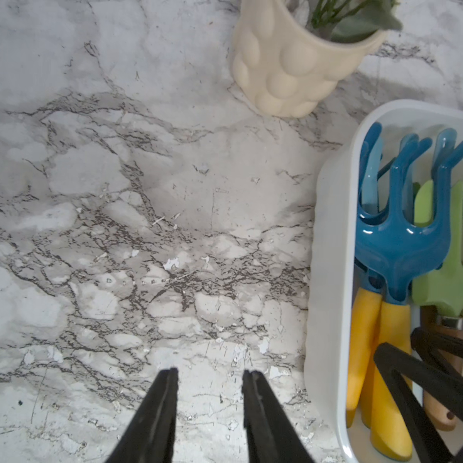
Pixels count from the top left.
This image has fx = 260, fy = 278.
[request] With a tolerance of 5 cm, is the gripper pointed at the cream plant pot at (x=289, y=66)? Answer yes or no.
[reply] no
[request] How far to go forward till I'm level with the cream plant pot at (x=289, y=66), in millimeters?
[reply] 139
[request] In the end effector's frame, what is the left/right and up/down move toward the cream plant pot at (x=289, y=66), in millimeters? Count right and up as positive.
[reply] 53, 104
